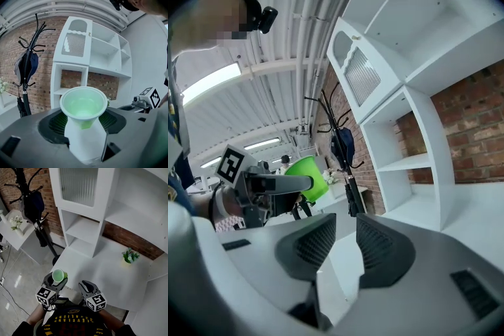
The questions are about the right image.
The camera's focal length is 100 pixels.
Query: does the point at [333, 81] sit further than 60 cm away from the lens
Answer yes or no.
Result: yes
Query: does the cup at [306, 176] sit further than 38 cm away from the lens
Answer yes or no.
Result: no
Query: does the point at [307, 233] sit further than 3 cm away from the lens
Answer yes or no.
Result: yes
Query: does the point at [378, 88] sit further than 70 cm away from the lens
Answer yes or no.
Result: no
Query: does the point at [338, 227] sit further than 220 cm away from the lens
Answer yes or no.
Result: no
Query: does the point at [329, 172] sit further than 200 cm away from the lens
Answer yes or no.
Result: no
